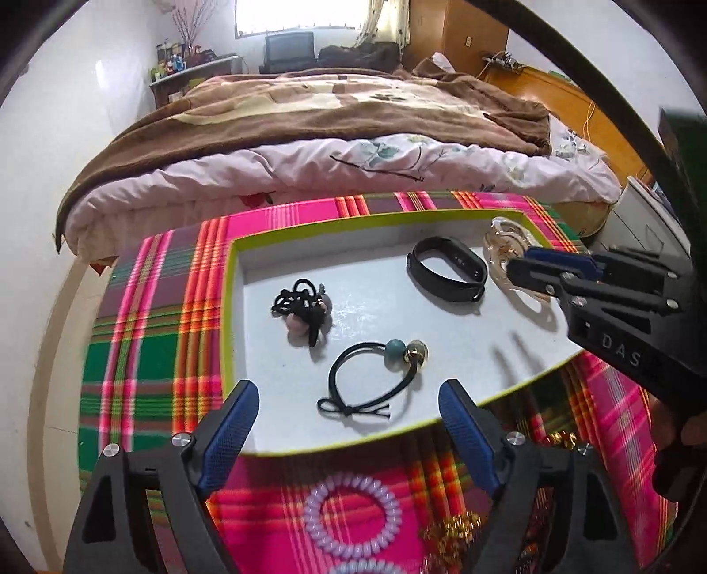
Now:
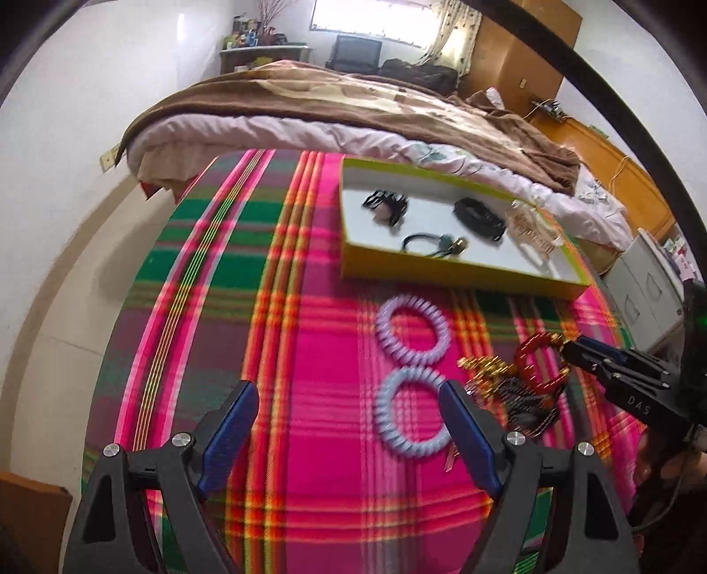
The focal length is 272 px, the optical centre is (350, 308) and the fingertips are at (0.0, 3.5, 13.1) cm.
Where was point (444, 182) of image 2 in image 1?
[393, 224]
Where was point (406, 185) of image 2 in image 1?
[340, 244]
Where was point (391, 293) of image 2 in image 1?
[320, 474]
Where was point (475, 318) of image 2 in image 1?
[441, 464]
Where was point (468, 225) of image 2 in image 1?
[430, 290]
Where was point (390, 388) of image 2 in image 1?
out of view
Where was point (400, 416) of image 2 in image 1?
out of view
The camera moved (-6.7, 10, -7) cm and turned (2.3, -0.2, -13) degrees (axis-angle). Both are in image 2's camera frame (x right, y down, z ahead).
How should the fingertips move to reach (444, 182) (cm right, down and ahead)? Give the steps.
Match in image 1: (393, 224)
Lens distortion: too large to triangulate
Estimated depth ≈ 28.5 cm
Right of the camera ≈ 11.2 cm
Down from the camera ≈ -15.1 cm
From the fingertips = (right, down, depth) - fingertips = (11.2, -15.1, 28.5) - (0.0, 3.5, 13.1) = (11.2, -18.6, 15.4) cm
Is that point where the fingertips would close? no
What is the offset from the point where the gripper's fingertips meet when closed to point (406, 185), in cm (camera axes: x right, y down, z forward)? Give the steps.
Match in image 1: (340, 244)
Lens distortion: too large to triangulate
Estimated depth ≈ 28.6 cm
Right of the camera ≈ 6.5 cm
Down from the camera ≈ -14.3 cm
From the fingertips = (right, down, depth) - fingertips = (6.5, -14.3, 28.6) - (0.0, 3.5, 13.1) = (6.5, -17.8, 15.5) cm
Is that point where the fingertips would close? no
